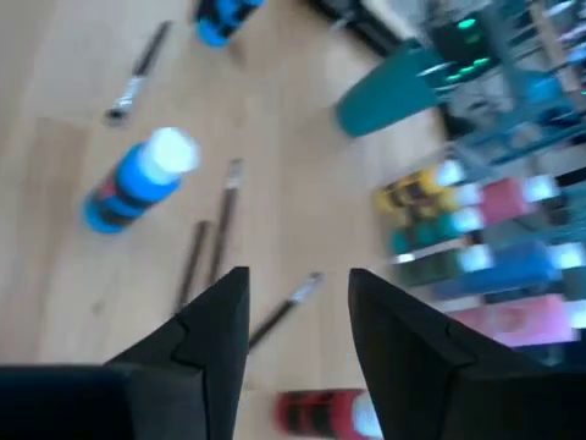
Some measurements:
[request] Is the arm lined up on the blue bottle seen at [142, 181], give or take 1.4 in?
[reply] no
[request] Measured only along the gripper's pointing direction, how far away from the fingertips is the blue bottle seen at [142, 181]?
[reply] about 4.6 in
